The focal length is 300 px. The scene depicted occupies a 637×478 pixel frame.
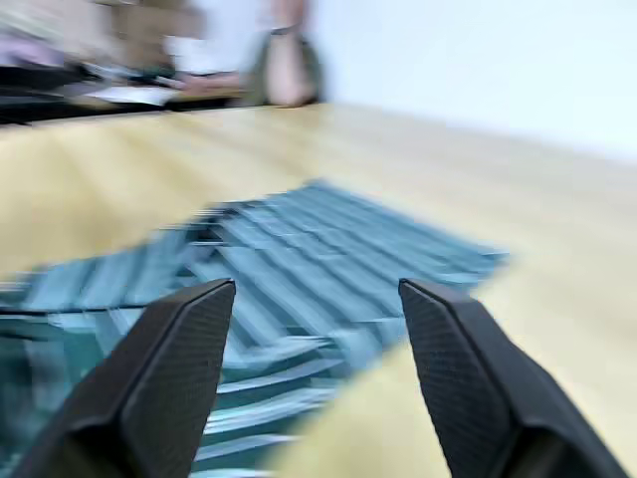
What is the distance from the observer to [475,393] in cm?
6.0

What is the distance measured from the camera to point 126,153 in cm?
53.5

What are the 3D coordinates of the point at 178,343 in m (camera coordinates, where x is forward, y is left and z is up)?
(0.066, 0.031, -0.018)

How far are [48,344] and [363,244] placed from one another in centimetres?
25.8

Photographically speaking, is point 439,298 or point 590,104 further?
point 590,104

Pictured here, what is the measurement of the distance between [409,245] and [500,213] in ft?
0.502

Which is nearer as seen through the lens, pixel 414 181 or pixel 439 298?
pixel 439 298

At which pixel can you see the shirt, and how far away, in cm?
(299,268), 27.3 cm

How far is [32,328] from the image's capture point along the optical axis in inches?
7.88

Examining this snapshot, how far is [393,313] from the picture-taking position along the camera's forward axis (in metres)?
0.234

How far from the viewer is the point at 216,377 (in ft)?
0.291

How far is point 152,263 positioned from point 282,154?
361 millimetres

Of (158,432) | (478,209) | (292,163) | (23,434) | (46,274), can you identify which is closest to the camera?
(158,432)

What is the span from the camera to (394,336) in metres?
0.217

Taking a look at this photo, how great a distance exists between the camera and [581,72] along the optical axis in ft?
1.816

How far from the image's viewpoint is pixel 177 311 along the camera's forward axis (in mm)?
70

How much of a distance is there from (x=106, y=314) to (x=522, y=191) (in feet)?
1.660

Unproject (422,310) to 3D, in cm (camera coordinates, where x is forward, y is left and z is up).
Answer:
(8.4, -2.9, -1.4)
